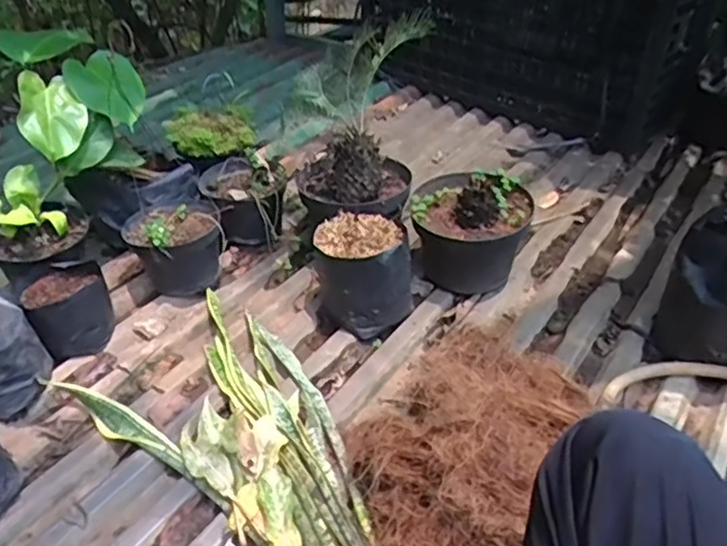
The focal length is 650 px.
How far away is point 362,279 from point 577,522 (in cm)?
62.6

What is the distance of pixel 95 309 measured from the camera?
1051 mm

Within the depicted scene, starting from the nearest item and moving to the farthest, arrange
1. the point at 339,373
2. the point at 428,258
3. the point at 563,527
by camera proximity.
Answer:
the point at 563,527 → the point at 339,373 → the point at 428,258

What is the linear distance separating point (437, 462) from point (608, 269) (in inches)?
27.95

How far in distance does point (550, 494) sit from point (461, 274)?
704 millimetres

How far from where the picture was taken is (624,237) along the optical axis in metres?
1.32

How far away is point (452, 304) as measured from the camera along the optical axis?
3.798 ft

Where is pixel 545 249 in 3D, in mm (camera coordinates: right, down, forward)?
(357, -45, 1270)

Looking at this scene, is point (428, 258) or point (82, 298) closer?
point (82, 298)

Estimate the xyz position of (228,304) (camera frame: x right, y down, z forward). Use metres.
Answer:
(-0.238, 0.057, 1.145)

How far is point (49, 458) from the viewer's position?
0.92 m

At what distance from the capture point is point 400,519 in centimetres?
72.9

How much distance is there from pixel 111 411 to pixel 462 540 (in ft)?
1.77

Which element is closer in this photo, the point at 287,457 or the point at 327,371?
the point at 287,457

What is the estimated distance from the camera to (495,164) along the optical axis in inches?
64.42

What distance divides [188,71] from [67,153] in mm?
1033

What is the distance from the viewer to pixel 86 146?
43.04 inches

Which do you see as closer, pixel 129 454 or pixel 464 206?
pixel 129 454

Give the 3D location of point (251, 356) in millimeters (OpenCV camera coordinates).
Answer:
(-178, 133, 1027)

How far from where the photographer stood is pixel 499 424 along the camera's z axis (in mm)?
681

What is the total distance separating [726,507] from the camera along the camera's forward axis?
436 mm

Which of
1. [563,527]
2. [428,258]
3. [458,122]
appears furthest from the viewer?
[458,122]

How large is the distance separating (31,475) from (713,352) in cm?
101.9
